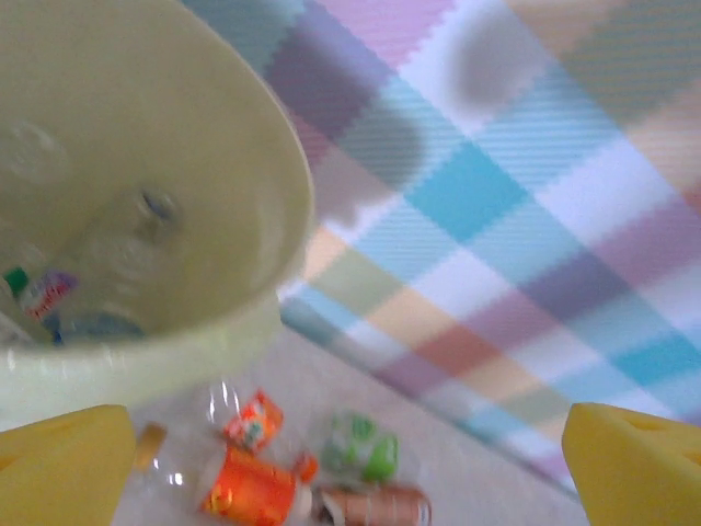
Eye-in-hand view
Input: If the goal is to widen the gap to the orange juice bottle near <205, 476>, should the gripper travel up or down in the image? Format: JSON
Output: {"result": "up"}
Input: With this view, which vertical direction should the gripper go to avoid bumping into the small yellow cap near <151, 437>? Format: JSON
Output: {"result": "up"}
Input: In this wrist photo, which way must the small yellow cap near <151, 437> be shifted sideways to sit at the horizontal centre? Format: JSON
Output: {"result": "right"}
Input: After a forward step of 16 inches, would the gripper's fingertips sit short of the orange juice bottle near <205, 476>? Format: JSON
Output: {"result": false}
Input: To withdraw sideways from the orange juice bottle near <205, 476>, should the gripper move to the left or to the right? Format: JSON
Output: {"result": "right"}
